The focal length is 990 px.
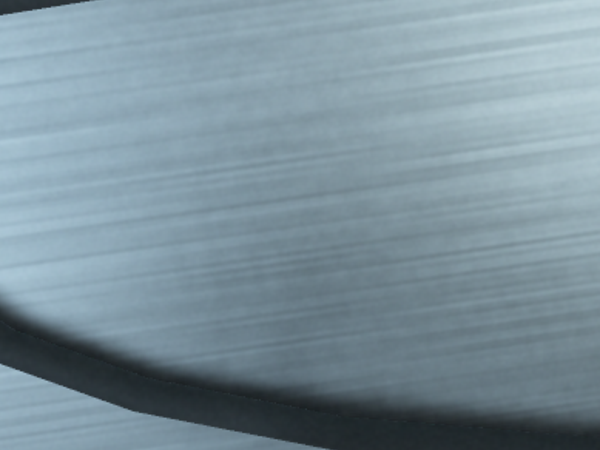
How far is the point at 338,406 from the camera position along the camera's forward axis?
139 mm

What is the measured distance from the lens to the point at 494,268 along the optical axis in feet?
0.433

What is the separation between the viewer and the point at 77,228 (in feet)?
0.439

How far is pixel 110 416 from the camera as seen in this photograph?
0.466 ft

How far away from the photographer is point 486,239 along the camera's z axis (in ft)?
0.429
